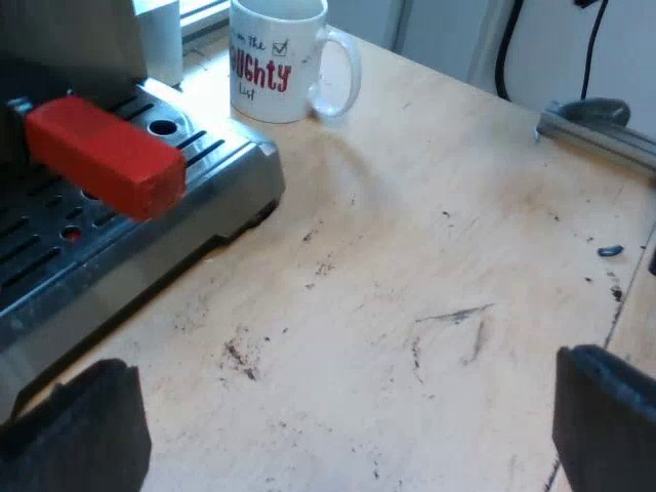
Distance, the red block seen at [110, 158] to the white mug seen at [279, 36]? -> 359 millimetres
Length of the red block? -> 50 millimetres
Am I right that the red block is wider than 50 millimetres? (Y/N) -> N
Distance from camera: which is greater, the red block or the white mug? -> the white mug
